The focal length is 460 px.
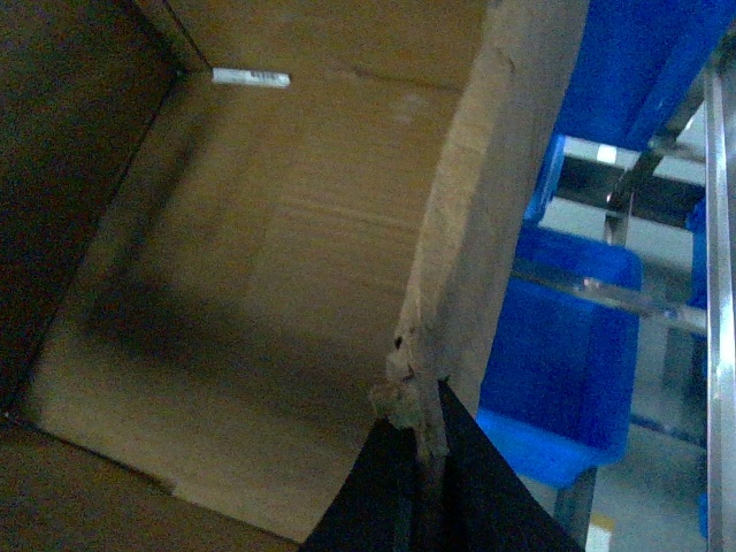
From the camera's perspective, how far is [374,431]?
0.077m

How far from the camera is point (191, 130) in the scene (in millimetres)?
351

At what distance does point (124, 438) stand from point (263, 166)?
7.74 inches

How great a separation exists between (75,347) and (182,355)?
0.078 m

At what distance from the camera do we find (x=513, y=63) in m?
0.090

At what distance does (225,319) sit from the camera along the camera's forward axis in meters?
0.292

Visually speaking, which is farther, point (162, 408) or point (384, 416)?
point (162, 408)

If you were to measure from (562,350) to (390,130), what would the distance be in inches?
23.48

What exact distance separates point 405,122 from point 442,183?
25.1cm

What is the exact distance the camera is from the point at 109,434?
0.278 meters

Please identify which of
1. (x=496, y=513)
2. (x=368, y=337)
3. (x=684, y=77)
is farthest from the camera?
(x=684, y=77)

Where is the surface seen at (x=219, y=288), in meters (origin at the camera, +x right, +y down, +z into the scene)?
(-0.102, 0.001, 0.301)

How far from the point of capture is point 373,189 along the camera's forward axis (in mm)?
303

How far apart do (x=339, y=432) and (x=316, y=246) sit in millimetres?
116

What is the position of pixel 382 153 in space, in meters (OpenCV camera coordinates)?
(0.004, -0.090, 0.310)

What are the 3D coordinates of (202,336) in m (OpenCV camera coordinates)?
(-0.109, 0.031, 0.291)

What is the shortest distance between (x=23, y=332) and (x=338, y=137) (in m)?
0.247

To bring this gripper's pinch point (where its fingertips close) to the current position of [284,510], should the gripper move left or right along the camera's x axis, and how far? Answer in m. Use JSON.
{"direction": "left", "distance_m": 0.058}

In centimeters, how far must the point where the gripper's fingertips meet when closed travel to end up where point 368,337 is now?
17.2

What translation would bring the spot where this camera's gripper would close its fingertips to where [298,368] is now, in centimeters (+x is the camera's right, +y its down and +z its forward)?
(-5.5, 2.5, 17.2)

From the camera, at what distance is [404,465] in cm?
7.1

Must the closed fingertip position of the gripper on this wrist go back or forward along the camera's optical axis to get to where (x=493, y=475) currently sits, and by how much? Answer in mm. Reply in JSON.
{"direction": "back", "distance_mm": 31}

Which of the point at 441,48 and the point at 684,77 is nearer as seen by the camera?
the point at 441,48

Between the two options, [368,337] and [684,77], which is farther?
[684,77]

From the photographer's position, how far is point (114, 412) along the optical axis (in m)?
0.283

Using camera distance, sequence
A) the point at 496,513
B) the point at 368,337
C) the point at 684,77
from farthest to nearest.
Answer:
the point at 684,77
the point at 368,337
the point at 496,513

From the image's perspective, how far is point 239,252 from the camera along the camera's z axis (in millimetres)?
307
